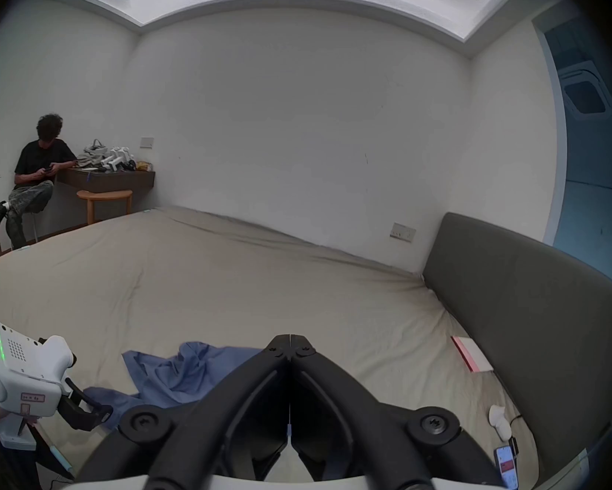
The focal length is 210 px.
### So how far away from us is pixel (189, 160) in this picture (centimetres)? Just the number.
137.9

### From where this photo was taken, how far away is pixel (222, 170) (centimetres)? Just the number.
138.0

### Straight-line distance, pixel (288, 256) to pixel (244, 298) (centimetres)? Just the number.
47.5

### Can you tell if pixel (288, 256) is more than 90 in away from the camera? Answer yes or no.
No

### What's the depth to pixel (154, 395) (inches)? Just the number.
10.0

